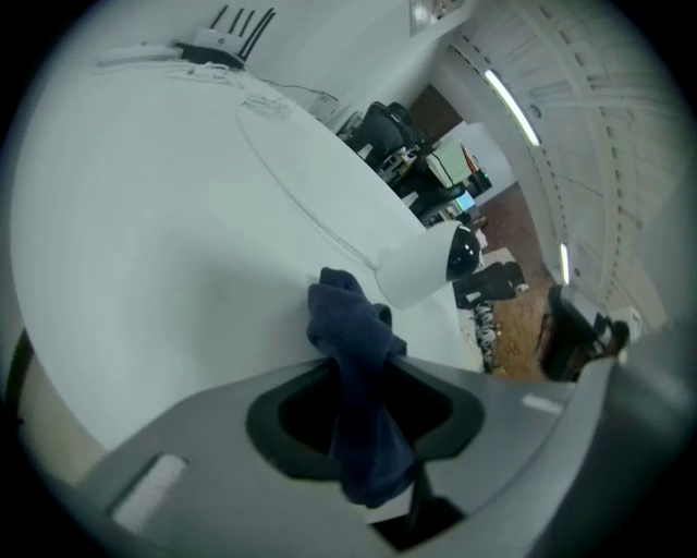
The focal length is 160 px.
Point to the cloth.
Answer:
(350, 326)

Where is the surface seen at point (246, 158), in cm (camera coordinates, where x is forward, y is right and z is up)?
(13.7, -11.9, 13.0)

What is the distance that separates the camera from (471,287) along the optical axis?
157.8 cm

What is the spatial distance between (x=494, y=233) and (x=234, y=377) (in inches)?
281.54

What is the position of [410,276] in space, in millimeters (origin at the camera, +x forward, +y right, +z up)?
(174, 60, 1)

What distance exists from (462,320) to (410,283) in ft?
10.536

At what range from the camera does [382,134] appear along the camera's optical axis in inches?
49.01

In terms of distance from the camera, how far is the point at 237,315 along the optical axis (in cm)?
8.4

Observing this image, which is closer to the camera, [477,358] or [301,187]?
[301,187]

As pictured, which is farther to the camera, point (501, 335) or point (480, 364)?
point (501, 335)

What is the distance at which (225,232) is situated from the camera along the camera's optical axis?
9.8 centimetres

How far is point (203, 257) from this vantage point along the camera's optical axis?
81 mm

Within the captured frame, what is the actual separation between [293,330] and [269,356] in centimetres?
2.3

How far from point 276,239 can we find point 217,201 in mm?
58

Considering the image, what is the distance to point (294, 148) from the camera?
8.26 inches

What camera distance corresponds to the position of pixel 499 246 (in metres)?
4.549

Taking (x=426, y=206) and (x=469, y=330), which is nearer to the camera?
(x=426, y=206)

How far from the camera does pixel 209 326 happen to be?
2.77 inches
